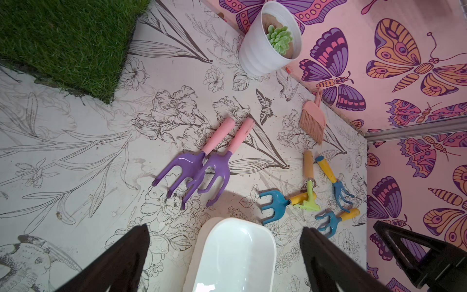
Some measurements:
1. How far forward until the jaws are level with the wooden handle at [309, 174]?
317 mm
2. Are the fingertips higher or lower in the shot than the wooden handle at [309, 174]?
lower
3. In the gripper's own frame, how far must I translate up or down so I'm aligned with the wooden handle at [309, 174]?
down: 199 mm
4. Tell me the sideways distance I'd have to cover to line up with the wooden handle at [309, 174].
right: 239 mm
